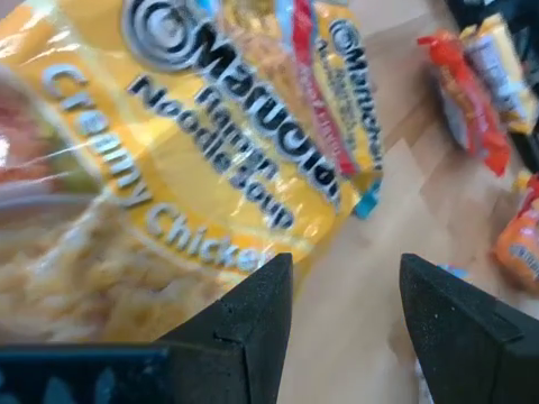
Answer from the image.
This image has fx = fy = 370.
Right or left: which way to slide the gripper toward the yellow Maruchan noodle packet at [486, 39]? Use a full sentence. Compared with the jaws, the yellow Maruchan noodle packet at [486, 39] is off to the right.
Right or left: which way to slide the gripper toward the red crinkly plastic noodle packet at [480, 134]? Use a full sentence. Compared with the jaws, the red crinkly plastic noodle packet at [480, 134] is off to the right.
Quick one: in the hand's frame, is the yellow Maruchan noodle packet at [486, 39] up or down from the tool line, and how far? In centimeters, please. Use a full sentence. The up/down offset of the yellow Maruchan noodle packet at [486, 39] from the tool axis, in the tool frame, is 9 centimeters up.
